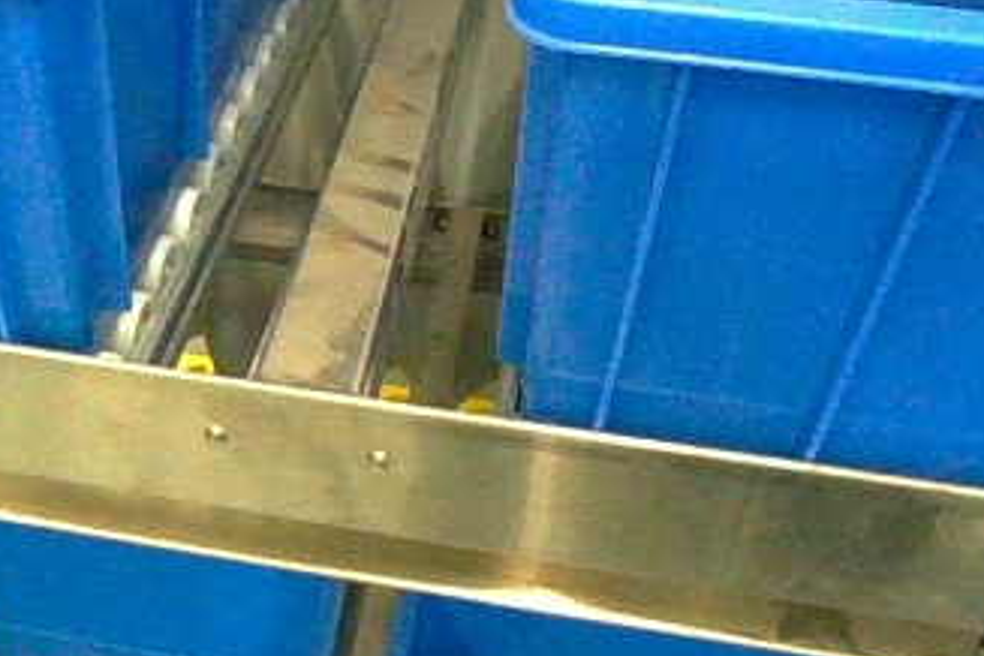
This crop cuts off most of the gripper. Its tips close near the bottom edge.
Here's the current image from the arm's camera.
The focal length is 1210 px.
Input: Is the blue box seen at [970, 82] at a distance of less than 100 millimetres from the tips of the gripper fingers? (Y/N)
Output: N
